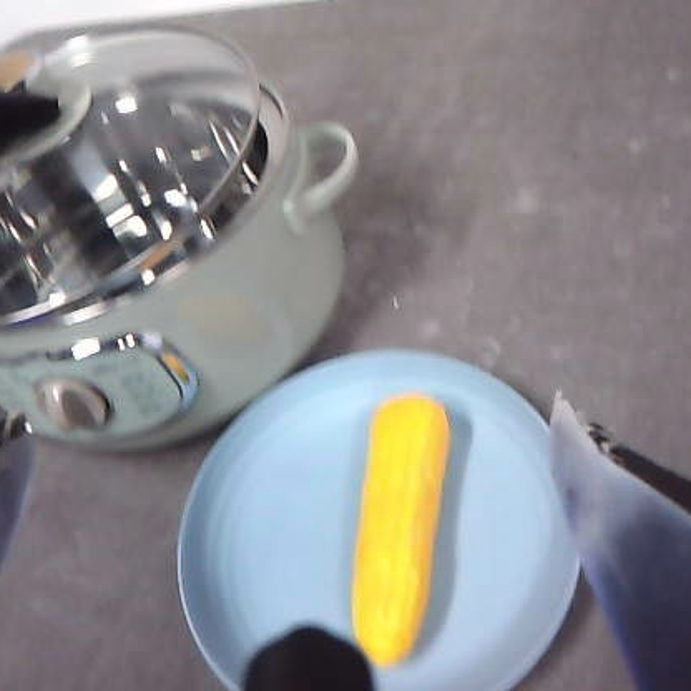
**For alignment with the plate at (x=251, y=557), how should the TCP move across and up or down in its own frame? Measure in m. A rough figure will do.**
0.02m left; 0.20m down

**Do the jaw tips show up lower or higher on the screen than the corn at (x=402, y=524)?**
higher

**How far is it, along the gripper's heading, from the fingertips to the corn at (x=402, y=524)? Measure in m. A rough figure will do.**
0.17m

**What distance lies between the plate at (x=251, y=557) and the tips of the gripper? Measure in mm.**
286mm

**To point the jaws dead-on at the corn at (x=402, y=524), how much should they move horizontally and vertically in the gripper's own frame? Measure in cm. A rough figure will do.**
5cm right; 15cm down

